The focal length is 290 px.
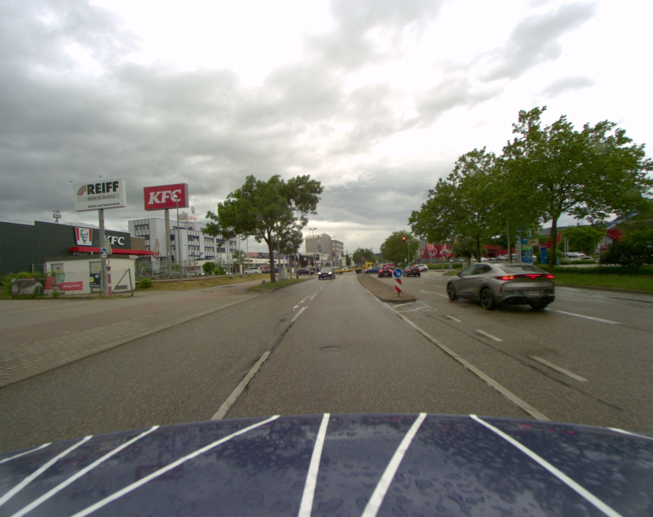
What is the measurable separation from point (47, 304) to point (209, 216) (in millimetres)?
10167

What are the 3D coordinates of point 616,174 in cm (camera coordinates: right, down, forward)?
(1624, -467, 1613)

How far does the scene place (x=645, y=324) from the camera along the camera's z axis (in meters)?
7.23

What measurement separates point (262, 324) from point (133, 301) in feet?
32.3

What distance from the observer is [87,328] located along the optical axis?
8018mm

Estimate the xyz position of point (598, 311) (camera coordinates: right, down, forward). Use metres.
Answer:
(8.79, 1.73, 9.15)

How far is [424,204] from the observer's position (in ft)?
105

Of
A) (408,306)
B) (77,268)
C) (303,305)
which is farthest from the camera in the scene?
(77,268)

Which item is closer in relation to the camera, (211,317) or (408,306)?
(211,317)

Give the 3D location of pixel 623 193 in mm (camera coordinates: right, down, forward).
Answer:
(17810, -3875, 17229)

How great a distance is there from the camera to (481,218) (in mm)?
32375

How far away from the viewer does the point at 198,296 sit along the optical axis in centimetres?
1731

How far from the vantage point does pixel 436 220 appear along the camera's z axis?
3380 cm

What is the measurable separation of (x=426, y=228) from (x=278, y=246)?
17334 millimetres

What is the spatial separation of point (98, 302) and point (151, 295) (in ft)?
11.6

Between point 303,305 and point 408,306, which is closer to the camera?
point 408,306

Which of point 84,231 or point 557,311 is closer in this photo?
point 557,311

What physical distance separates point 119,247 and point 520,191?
1612 inches

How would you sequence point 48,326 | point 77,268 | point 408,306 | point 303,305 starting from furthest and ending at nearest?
1. point 77,268
2. point 303,305
3. point 408,306
4. point 48,326

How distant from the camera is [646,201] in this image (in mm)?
17115

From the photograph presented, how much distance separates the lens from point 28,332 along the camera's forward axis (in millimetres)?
7609

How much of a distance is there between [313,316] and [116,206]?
504 inches

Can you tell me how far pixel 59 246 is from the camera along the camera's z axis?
2726 cm
